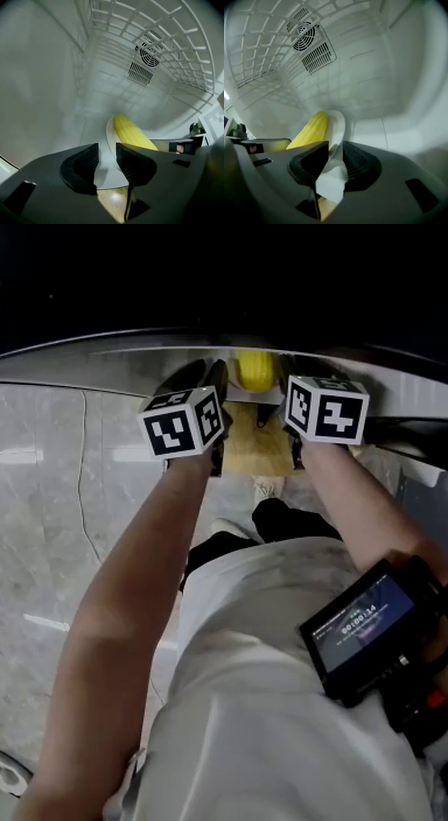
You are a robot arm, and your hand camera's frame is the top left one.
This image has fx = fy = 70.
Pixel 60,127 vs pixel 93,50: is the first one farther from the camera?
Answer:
no
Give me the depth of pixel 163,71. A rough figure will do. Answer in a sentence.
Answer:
I'd estimate 190 millimeters.
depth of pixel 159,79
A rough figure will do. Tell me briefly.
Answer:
About 203 millimeters.
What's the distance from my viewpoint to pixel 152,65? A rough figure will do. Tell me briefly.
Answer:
About 169 millimeters from the camera.
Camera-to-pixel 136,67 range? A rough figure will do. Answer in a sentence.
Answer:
The depth is 177 millimeters.
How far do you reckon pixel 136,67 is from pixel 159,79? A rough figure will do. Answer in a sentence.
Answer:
It comes to 105 millimeters.
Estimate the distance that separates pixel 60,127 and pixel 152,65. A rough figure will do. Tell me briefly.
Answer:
Estimated: 303 millimeters.
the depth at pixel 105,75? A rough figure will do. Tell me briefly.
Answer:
Looks like 176 millimeters.
